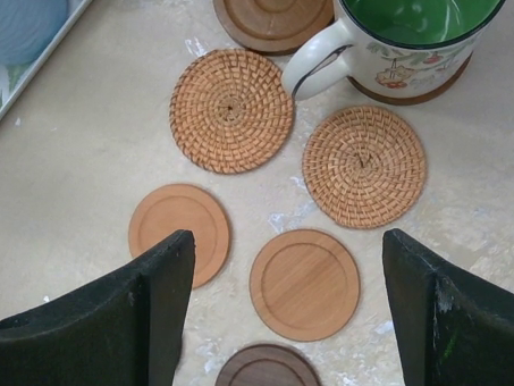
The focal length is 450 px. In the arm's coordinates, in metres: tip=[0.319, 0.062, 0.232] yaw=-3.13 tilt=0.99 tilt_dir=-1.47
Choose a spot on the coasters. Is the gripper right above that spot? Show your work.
Coasters: pixel (363, 167)
Going straight down, the gripper lands at: (326, 232)
Error right in the image ≈ 0.031 m
Error up in the image ≈ 0.053 m
Image right, in the arm's axes = (cos(yaw), sin(yaw)) = (cos(-3.13), sin(-3.13)) = (-1.000, -0.012)
Image up, in the arm's axes = (-sin(yaw), cos(yaw)) = (0.012, -1.000)
Move = error right × image right + error up × image up = 0.031 × (-1.000, -0.012) + 0.053 × (0.012, -1.000) = (-0.030, -0.053) m
Goal = tip + move = (0.319, 0.062) + (-0.030, -0.053) = (0.289, 0.009) m
Length of the move = √((-0.030)² + (-0.053)²) = 0.061 m
Lined up (within 0.02 m)? 0.061 ≥ 0.02, so no
